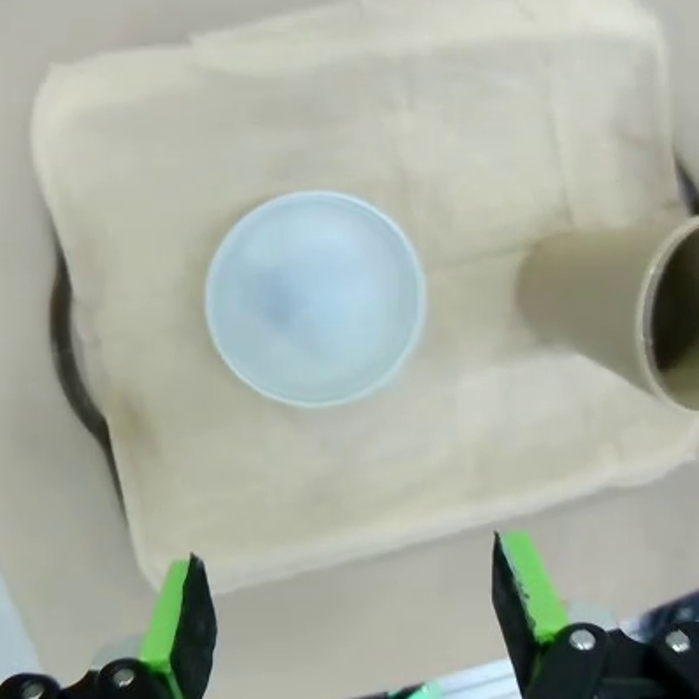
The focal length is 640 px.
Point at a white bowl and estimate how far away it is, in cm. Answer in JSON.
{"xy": [315, 299], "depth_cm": 37.3}
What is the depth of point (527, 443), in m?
0.425
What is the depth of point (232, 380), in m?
0.390
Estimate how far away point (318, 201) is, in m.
0.375
